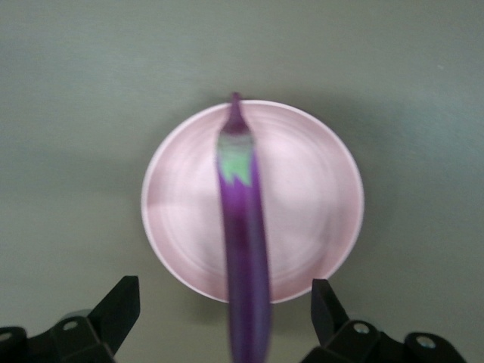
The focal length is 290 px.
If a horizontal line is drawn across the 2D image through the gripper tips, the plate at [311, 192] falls above it.
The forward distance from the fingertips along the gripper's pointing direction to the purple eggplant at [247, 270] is 8 cm.
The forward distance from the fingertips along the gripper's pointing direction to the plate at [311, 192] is 12 cm.
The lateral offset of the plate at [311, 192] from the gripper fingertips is 7 cm right.
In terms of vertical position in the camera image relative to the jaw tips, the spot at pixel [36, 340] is further down.
